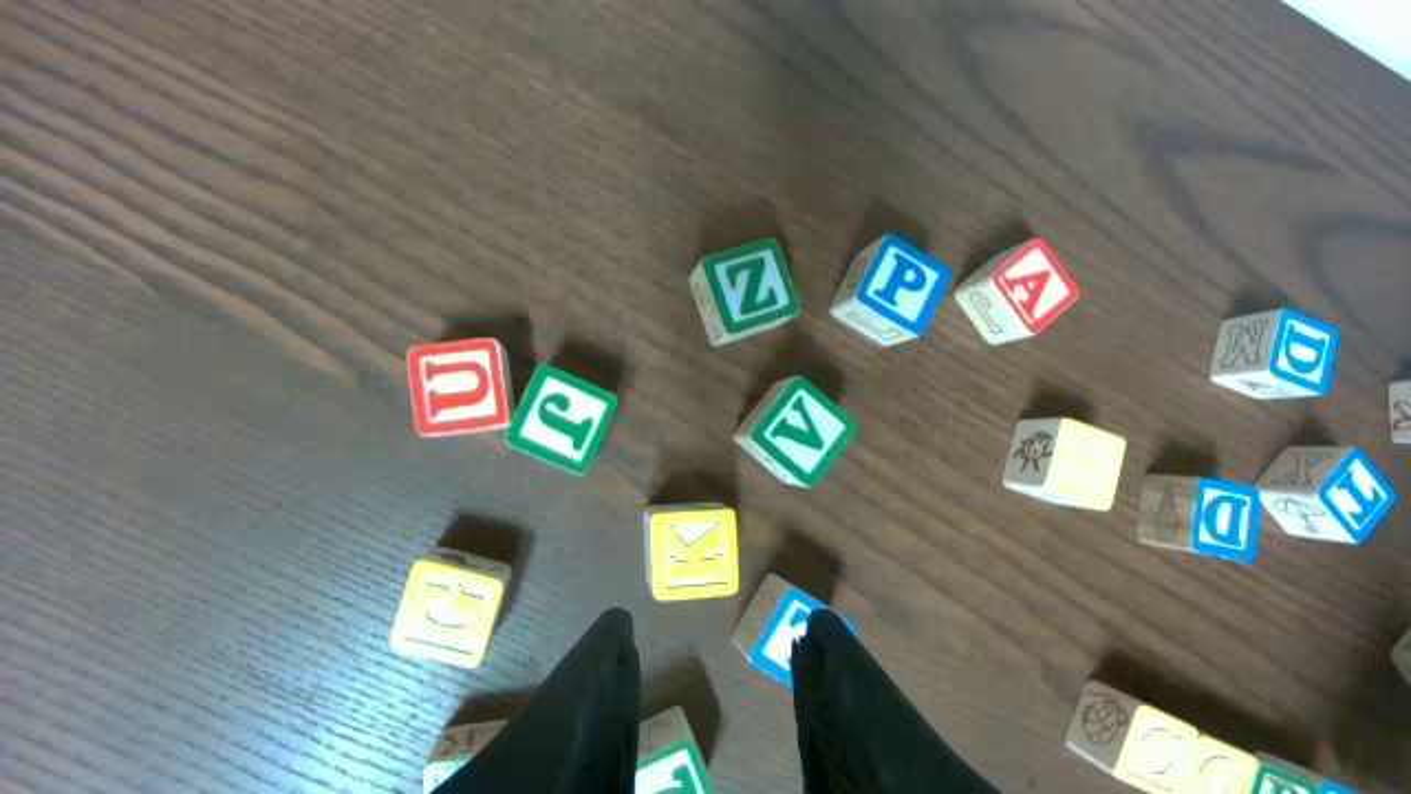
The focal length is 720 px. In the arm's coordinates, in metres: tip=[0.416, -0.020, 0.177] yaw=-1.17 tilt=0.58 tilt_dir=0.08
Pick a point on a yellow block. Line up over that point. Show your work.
Yellow block: at (693, 537)
Where the gripper would land: (611, 526)
Gap right in the image ≈ 0.026 m
Gap up in the image ≈ -0.001 m
Image right, in the arm's axes = (cos(yaw), sin(yaw)) = (cos(-1.17), sin(-1.17)) = (0.390, -0.921)
Image up, in the arm's axes = (-sin(yaw), cos(yaw)) = (0.921, 0.390)
Move = gap right · image right + gap up · image up = 0.026 · (0.390, -0.921) + (-0.001) · (0.921, 0.390) = (0.009, -0.024) m
Goal = tip + move = (0.416, -0.020) + (0.009, -0.024) = (0.425, -0.044) m
Distance to move = √(0.009² + (-0.024)²) = 0.026 m
Lined up before moving (within 0.02 m)? 0.026 ≥ 0.02, so no
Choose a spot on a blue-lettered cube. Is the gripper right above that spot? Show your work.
Blue-lettered cube: at (898, 279)
Where the gripper would land: (611, 526)
Gap right in the image ≈ 0.102 m
Gap up in the image ≈ 0.094 m
Image right, in the arm's axes = (cos(yaw), sin(yaw)) = (cos(-1.17), sin(-1.17)) = (0.390, -0.921)
Image up, in the arm's axes = (-sin(yaw), cos(yaw)) = (0.921, 0.390)
Move = gap right · image right + gap up · image up = 0.102 · (0.390, -0.921) + 0.094 · (0.921, 0.390) = (0.126, -0.057) m
Goal = tip + move = (0.416, -0.020) + (0.126, -0.057) = (0.542, -0.077) m
Distance to move = √(0.126² + (-0.057)²) = 0.138 m
Lined up (within 0.02 m)? 0.138 ≥ 0.02, so no
